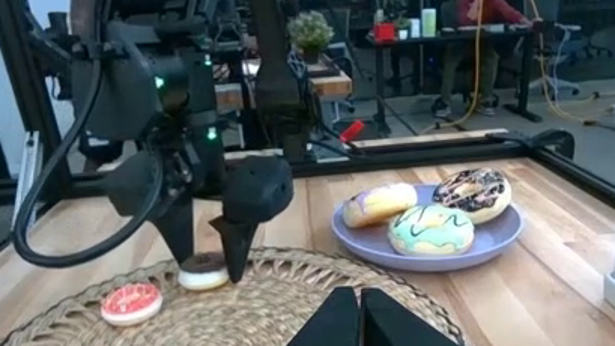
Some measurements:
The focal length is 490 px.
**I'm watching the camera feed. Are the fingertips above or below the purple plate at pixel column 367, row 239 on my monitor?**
The fingertips appear below the purple plate at pixel column 367, row 239 in the photo.

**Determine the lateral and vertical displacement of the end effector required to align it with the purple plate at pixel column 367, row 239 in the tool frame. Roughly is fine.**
Shift 0.04 m to the right and 0.13 m down.

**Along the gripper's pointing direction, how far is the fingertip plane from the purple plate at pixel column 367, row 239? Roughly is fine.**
Around 0.38 m to go.

